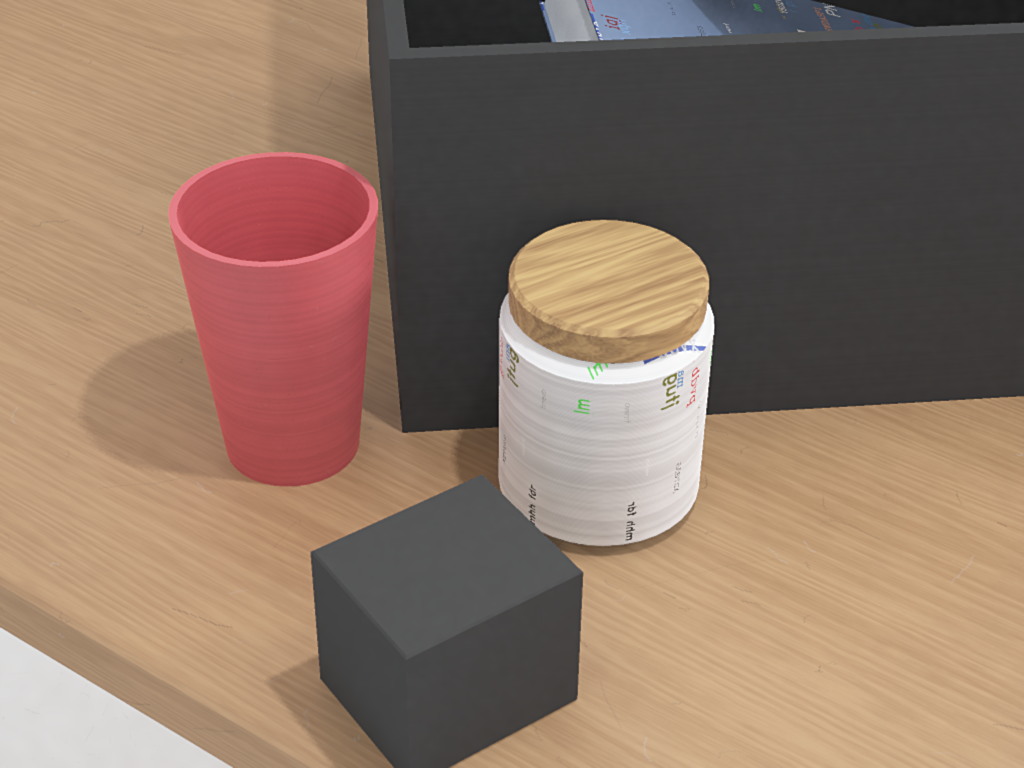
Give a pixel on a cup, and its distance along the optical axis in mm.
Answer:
(281,311), 671 mm

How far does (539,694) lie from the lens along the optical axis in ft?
2.077

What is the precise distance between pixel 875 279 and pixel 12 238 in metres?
0.396

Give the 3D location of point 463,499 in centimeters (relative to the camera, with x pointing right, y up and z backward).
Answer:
(-1.6, -3.9, -63.7)

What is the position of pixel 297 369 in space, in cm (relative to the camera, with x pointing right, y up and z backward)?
(-7.9, 0.5, -69.2)

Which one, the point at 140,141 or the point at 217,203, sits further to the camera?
the point at 140,141

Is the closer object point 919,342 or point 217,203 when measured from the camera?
point 217,203

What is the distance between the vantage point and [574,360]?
65.6 cm

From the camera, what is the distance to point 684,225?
0.712 m

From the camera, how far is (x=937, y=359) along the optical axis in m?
0.766

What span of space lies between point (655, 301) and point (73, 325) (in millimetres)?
287

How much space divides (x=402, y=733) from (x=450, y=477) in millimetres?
155

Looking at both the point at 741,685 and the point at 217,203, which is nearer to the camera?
the point at 741,685

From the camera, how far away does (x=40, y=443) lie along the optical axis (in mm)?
753

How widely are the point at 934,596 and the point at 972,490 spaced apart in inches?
2.52

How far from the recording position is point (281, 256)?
736 mm

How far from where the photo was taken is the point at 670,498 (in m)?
0.699

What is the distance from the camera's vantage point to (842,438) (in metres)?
0.761
